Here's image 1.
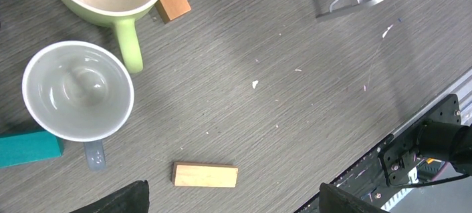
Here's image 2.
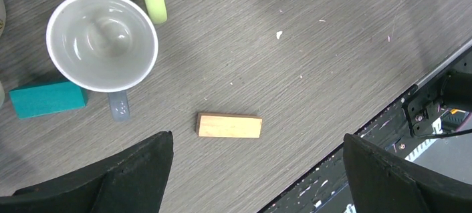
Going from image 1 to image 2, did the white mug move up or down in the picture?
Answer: up
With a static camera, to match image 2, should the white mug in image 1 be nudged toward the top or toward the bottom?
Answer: toward the top
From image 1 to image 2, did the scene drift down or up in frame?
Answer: up
